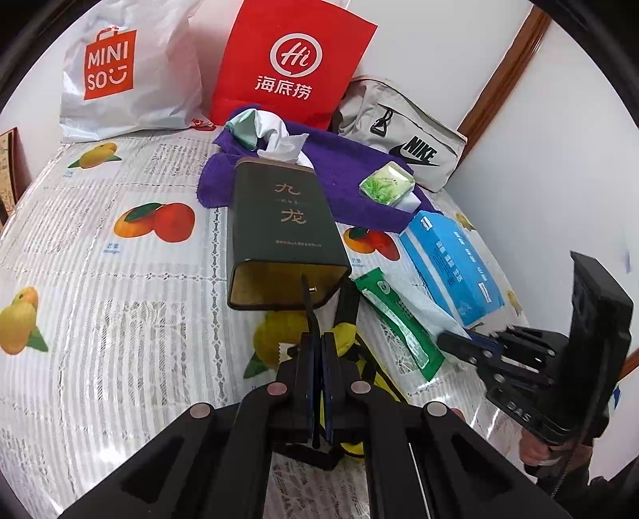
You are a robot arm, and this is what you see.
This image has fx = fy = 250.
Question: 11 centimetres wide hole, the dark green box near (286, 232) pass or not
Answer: Yes.

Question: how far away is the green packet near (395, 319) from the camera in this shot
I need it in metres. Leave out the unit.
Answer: 0.226

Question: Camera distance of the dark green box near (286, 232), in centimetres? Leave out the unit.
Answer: 15.6

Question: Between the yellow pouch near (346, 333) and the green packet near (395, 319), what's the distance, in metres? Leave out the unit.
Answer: 0.075

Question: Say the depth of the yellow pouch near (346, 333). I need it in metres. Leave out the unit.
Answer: 0.175

